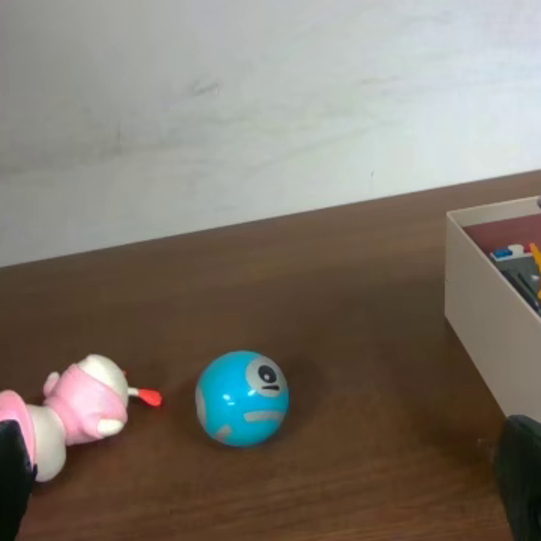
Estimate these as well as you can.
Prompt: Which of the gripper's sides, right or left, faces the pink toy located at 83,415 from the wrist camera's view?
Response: Left.

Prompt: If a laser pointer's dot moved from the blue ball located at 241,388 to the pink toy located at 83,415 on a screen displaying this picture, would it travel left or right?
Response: Left.

